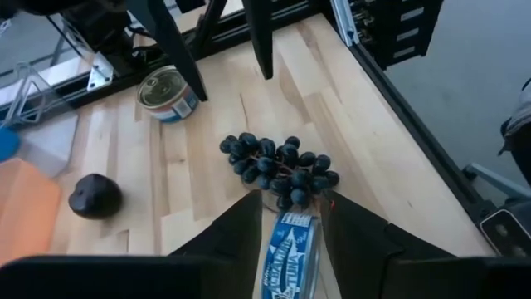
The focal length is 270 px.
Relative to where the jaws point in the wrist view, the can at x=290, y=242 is 3.0 inches down.
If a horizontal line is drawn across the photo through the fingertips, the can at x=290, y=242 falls below it.
